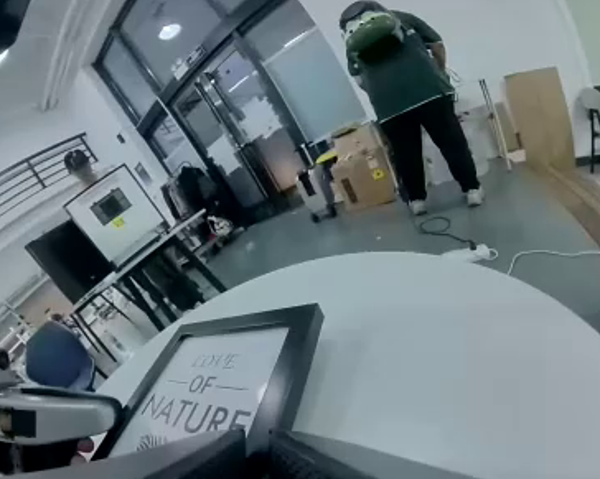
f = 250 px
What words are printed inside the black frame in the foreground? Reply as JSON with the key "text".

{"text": "LOVE OF NATURE"}

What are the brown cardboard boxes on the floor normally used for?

Storing or shipping things

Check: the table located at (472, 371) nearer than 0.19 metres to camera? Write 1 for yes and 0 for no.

1

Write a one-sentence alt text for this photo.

A tilted view across a white tabletop shows a workspace with a person standing near cardboard boxes and glass doors.

